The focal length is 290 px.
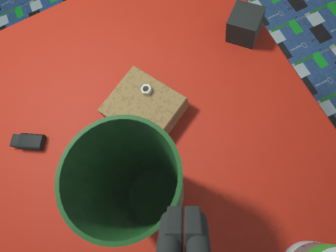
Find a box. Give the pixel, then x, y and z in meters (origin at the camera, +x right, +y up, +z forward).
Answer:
(149, 106), at (-0.018, 0.019, 0.288)

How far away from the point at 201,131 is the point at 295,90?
105 mm

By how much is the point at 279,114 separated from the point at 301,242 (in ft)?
0.394

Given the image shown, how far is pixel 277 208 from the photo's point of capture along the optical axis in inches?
10.16

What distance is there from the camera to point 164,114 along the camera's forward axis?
0.929 ft

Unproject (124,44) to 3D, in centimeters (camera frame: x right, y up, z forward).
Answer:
(-5.1, 9.6, 34.4)

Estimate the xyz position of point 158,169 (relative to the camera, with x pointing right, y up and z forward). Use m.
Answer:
(-0.010, -0.043, 0.284)

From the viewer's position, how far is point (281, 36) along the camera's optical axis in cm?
101.3

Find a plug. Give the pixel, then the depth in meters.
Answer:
[28, 141], 0.311 meters

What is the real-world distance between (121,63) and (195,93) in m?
0.095

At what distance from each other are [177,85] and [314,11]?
3.103 feet

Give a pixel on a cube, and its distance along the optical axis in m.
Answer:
(245, 23), 0.291 m

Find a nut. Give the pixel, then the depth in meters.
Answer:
[143,88], 0.293 meters

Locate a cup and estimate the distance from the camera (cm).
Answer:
(118,180), 25.6 cm

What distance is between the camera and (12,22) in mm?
1229

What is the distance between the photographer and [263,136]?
0.282 meters

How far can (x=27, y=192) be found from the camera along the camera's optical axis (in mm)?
303

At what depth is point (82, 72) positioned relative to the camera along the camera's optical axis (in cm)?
34.0

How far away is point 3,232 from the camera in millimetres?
293
